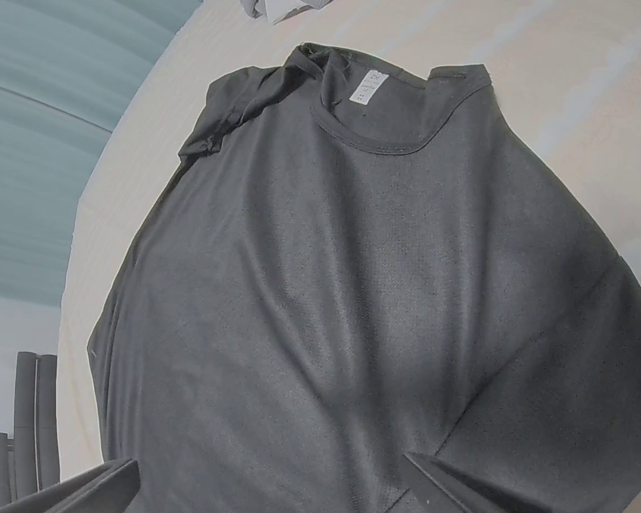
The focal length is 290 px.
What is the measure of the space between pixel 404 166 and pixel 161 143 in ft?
1.578

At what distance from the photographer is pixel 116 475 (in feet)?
0.179

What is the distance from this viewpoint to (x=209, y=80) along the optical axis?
1.445 feet

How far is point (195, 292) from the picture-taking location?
0.855 ft

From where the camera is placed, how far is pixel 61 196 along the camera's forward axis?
1302mm

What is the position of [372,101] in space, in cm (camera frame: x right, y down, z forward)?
(4.3, -12.0, 21.8)

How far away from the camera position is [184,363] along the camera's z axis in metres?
0.238

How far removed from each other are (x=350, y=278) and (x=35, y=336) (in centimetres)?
268.1

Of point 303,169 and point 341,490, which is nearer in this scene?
point 341,490

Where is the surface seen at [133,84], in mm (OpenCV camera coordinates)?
(-860, -904, 1161)

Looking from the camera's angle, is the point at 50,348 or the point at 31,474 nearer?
the point at 31,474

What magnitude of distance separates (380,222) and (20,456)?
2402 millimetres

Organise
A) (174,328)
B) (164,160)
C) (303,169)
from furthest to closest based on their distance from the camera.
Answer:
(164,160)
(174,328)
(303,169)

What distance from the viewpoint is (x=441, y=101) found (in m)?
0.186

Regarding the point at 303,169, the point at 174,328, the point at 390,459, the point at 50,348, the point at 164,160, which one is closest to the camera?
the point at 390,459

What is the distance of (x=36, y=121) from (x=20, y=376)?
5.827 feet

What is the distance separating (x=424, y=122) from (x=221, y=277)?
0.647 feet

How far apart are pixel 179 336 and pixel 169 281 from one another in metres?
0.074

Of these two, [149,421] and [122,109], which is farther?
[122,109]

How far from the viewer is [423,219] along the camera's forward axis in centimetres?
16.8

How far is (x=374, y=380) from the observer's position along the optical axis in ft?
0.480

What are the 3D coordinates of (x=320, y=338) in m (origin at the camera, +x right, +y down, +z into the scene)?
(0.001, 0.049, 0.171)

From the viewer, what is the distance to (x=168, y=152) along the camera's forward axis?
1.458ft
